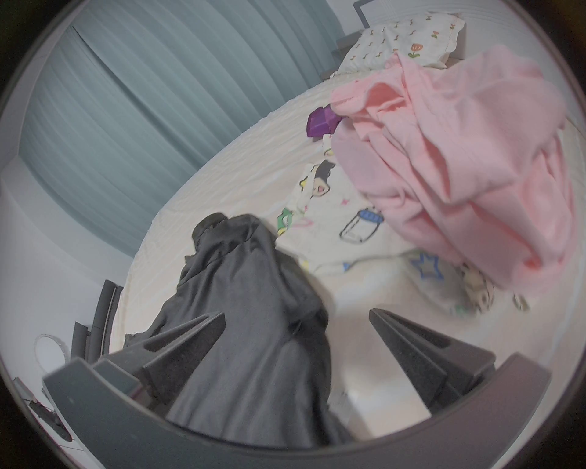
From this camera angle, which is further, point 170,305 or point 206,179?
point 206,179

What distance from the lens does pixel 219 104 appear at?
0.89 meters

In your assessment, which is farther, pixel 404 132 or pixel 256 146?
pixel 256 146

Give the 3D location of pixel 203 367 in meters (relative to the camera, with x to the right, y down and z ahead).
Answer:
(-0.099, 0.146, 0.127)

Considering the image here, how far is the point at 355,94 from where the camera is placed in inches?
4.22

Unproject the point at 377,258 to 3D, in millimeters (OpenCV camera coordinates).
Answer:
(69, 19, 119)

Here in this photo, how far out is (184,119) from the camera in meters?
0.87

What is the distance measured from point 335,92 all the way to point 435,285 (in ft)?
0.64

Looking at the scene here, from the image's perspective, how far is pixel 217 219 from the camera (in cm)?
23.8

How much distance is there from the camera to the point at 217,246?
19.5 centimetres

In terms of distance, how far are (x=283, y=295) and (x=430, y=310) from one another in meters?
0.11

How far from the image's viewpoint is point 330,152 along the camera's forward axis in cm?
21.1

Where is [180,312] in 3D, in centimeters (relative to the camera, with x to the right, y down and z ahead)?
(-15.9, 11.0, 18.1)

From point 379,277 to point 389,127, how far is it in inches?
4.18

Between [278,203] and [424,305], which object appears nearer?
[424,305]

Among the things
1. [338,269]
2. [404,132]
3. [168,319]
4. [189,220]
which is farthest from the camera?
[189,220]

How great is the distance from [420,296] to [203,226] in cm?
26.9

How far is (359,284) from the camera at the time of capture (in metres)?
0.12

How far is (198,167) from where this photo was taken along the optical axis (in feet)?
3.85

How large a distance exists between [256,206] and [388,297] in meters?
0.22

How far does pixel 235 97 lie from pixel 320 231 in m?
1.33

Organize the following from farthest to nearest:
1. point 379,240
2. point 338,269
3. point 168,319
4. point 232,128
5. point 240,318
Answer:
point 232,128 > point 168,319 > point 240,318 > point 338,269 > point 379,240

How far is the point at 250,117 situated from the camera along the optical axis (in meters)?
1.02
